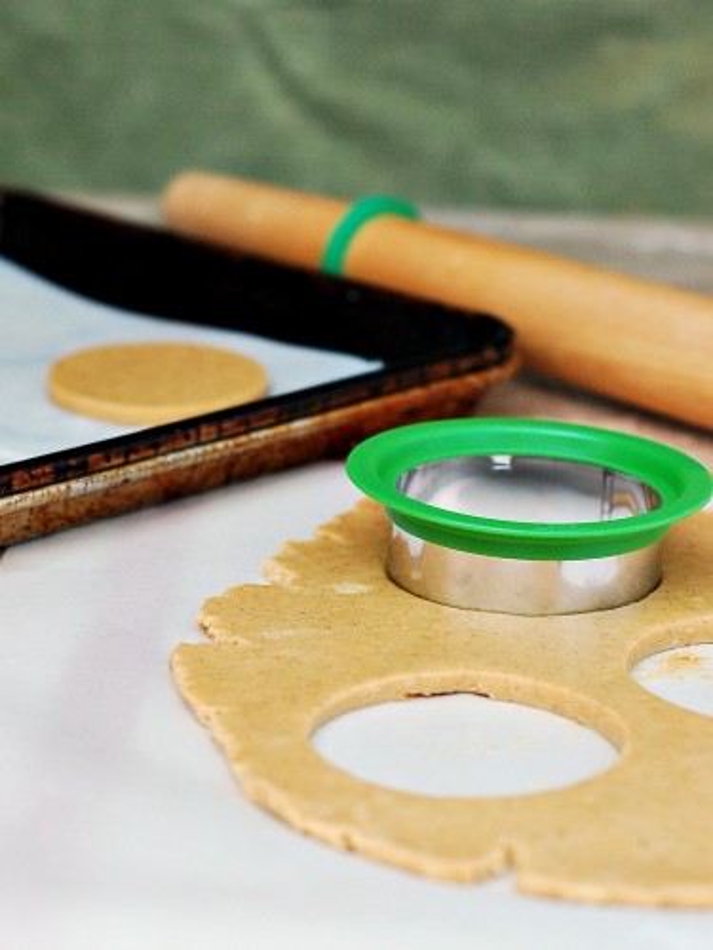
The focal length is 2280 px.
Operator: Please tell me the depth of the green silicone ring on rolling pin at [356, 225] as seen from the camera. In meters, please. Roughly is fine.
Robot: 0.96 meters, roughly.
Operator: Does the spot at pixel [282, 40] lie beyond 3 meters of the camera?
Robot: No.
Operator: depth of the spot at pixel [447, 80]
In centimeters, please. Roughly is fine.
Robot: Somewhere near 119 centimeters.
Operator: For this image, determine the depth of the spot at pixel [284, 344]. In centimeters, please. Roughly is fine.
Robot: I'd say 89 centimeters.
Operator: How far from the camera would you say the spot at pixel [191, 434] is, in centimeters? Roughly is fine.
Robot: 73 centimeters or so.
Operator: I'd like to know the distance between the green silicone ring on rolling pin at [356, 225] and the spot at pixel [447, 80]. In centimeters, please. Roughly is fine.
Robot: That's roughly 26 centimeters.
